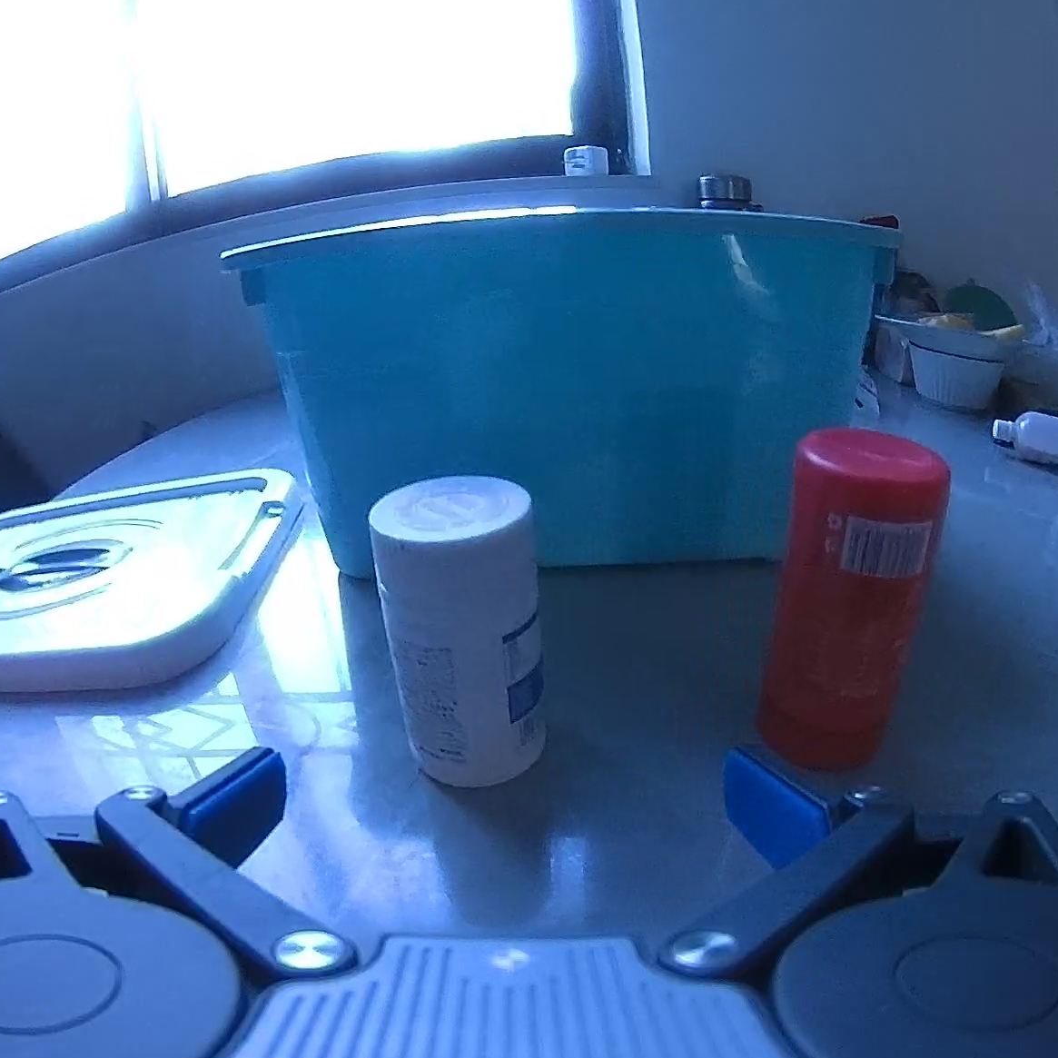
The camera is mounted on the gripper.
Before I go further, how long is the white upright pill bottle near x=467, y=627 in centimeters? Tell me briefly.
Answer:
9.8 cm end to end.
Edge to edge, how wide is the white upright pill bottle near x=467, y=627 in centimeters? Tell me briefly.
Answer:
I'd estimate 4.4 cm.
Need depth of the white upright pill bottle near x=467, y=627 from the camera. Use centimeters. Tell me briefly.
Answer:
18.3 cm, roughly.
